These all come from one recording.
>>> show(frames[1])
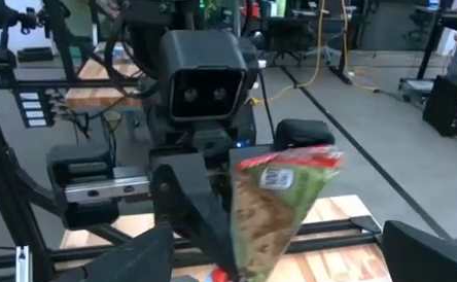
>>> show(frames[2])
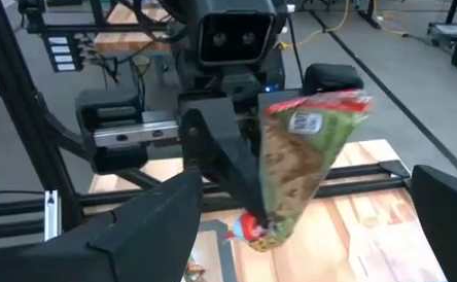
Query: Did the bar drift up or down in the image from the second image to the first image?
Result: down
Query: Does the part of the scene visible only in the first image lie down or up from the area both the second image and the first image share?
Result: up
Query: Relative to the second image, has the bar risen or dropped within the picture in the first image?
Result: dropped
